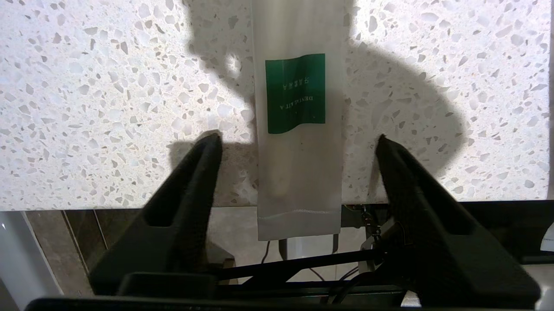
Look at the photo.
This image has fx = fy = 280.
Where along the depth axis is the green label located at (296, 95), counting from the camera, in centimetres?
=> Roughly 11.9 centimetres.
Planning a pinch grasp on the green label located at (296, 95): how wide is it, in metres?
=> I'd estimate 0.024 metres.
